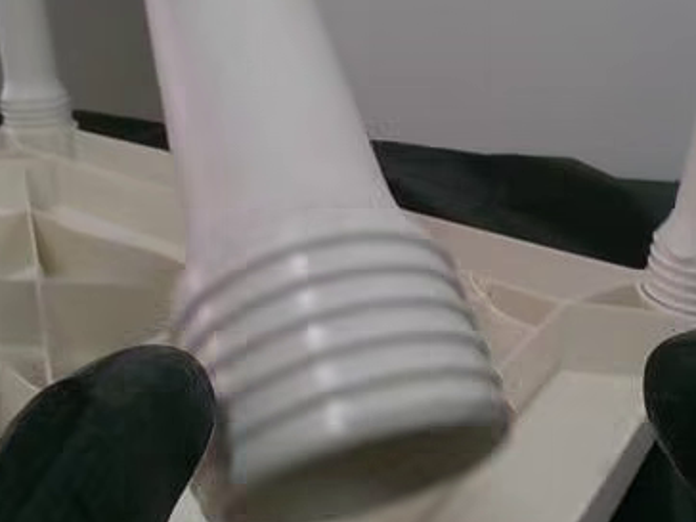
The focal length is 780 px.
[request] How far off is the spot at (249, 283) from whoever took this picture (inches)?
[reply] about 4.0 inches
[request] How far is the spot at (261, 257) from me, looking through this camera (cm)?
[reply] about 10.3 centimetres
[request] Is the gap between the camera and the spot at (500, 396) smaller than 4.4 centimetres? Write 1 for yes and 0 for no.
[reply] 0
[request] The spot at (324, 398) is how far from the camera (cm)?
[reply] about 9.2 centimetres
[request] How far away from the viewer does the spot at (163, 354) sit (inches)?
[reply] about 3.5 inches
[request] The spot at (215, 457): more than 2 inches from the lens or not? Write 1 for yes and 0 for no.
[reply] 1
